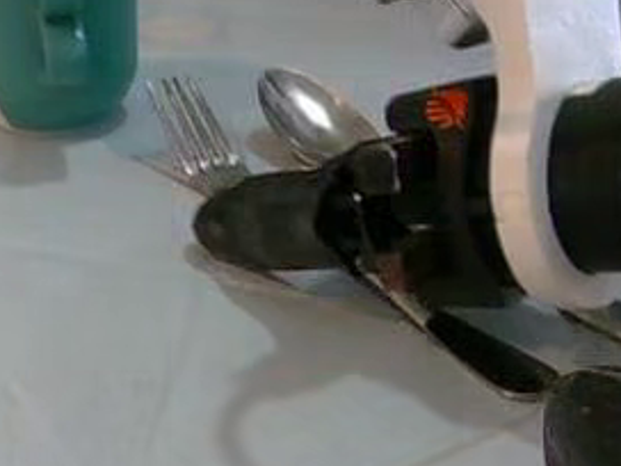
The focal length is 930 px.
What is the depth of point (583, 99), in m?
0.212
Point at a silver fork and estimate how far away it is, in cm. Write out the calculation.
Pixel: (208, 163)
Endpoints: (169, 144), (218, 119)
Size in pixels = √((218 − 169)² + (144 − 119)²) = 55 px
True size ≈ 2.2 cm
Depth = focal length × true size / size in pixels = 930 × 2.2 / 55 = 37.2 cm
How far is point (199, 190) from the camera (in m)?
0.339
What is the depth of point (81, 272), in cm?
29.2
